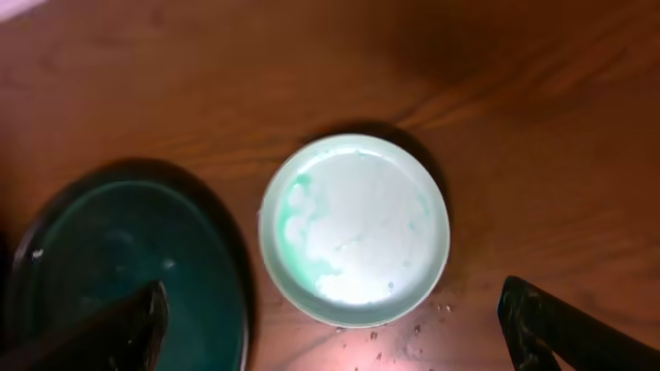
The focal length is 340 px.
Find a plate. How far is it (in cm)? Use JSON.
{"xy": [355, 229], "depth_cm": 34.3}
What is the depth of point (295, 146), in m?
0.379
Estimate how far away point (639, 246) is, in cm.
28.9
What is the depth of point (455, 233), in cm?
32.8
